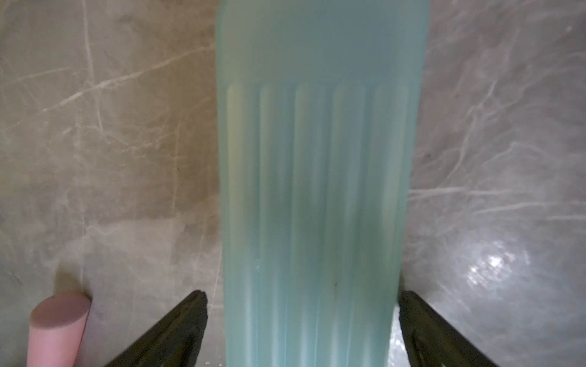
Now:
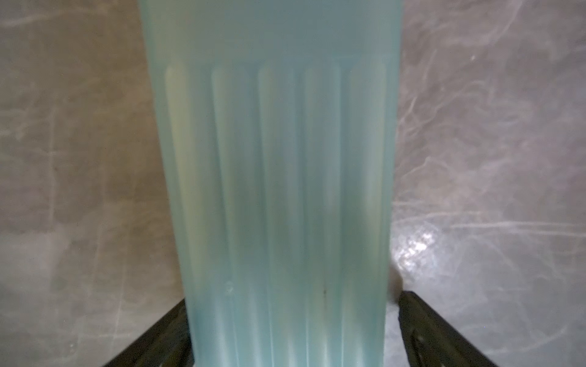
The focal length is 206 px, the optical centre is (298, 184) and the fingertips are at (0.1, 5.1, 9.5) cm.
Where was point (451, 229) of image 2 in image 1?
[544, 221]
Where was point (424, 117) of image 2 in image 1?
[507, 99]
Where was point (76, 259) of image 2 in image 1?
[188, 240]
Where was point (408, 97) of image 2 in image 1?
[487, 81]
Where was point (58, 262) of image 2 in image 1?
[176, 242]
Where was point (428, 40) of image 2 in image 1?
[509, 19]
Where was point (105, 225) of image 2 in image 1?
[209, 213]
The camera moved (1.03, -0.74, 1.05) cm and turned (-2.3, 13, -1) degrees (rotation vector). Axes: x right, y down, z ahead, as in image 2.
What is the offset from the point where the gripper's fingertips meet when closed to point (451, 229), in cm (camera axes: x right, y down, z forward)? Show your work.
Match in image 1: (544, 221)
Lens distortion: small, but non-square pixels can throw off triangulation
Estimated depth ≈ 9.2 cm
Right of the camera = (x - centre x) × depth / focal length = (451 - 298) × 9.2 / 206 = 6.8 cm
Down from the camera = (y - centre y) × depth / focal length = (229 - 184) × 9.2 / 206 = 2.0 cm
Offset = (right, down, depth) - fingertips = (6.8, 2.0, 9.2) - (0.1, 5.1, 9.5) = (6.7, -3.1, -0.3) cm
Between the fingers? no
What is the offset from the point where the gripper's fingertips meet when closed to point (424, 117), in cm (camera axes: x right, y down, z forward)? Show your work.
Match in image 1: (507, 99)
Lens distortion: small, but non-square pixels can throw off triangulation
Estimated depth ≈ 8.2 cm
Right of the camera ≈ 5.0 cm
Down from the camera ≈ -2.5 cm
Offset = (right, down, depth) - fingertips = (5.0, -2.5, 8.2) - (0.1, 5.1, 9.5) = (4.9, -7.6, -1.3) cm
Between the fingers? no
